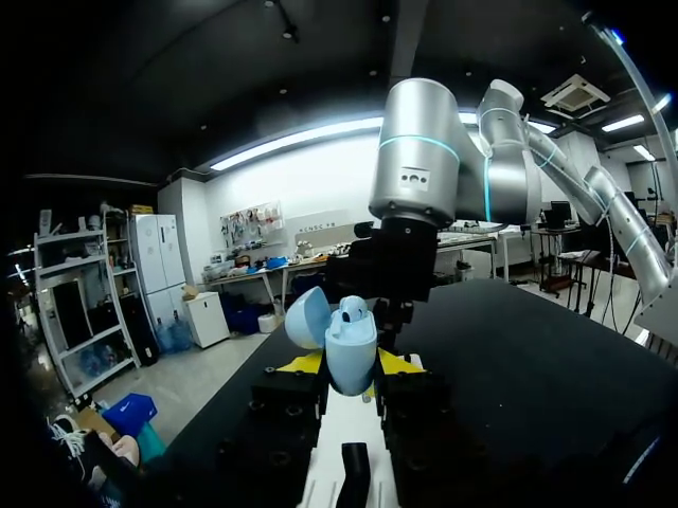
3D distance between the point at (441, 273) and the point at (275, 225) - 8.2 feet.
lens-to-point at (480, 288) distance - 1.9 feet.
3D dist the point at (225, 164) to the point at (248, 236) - 4.0 feet.
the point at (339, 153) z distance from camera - 9.9 feet.
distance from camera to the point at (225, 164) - 9.0 feet.
